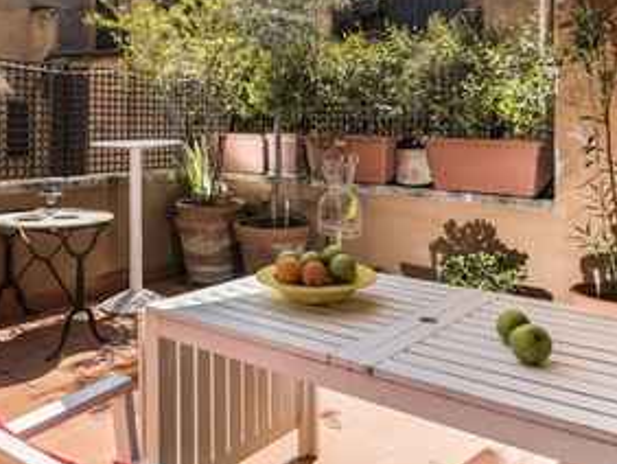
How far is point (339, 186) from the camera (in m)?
2.234
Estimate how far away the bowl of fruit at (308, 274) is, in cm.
209.4
